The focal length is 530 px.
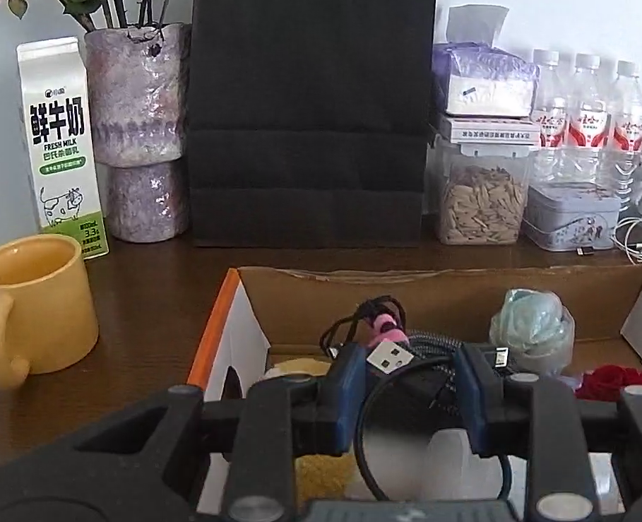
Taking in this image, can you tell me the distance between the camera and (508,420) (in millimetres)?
93

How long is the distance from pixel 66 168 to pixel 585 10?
0.66 metres

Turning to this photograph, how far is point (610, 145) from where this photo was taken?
60.7 cm

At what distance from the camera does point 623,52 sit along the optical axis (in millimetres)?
597

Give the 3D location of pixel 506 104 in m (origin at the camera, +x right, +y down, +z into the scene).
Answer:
(0.189, -0.163, 0.505)

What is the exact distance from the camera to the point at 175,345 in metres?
0.41

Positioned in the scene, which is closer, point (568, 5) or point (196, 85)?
point (196, 85)

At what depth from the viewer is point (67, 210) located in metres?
0.52

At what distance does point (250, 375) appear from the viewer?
0.34 metres

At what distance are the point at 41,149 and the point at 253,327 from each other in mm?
305

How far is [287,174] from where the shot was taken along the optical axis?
0.56 metres

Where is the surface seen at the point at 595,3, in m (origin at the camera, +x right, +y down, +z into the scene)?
(0.354, -0.342, 0.571)

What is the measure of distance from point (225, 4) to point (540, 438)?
0.53 meters

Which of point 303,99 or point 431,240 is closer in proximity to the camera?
point 303,99

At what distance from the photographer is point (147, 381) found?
1.206 feet

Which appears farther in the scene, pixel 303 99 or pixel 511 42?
pixel 511 42

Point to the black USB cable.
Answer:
(391, 360)

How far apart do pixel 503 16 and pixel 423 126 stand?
144mm
